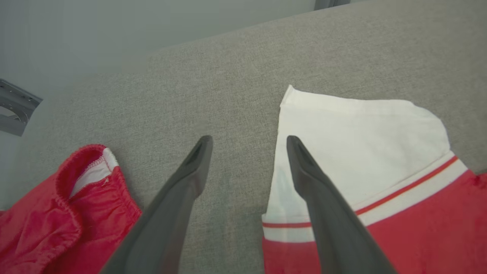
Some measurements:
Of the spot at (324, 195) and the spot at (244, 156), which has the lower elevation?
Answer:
The spot at (244, 156).
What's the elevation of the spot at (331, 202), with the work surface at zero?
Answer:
8.4 cm.
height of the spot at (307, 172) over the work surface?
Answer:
7.7 cm.
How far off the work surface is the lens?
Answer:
15.9 cm.
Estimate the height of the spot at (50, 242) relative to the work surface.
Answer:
2.0 cm.
